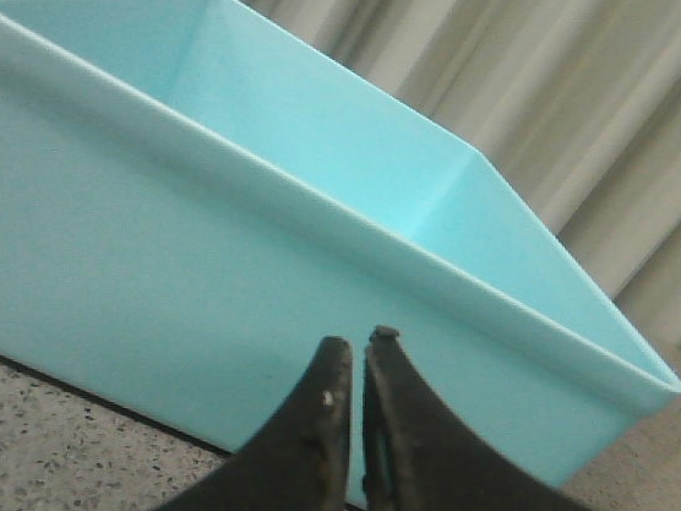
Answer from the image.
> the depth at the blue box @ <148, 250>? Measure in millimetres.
174 mm
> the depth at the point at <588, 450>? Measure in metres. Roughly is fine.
0.21 m
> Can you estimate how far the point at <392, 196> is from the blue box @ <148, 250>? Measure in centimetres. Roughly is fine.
32 cm
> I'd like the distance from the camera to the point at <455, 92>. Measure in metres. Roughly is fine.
0.65 m
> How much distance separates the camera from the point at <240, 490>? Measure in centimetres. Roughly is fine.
6 cm
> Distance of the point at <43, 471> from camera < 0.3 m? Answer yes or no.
yes
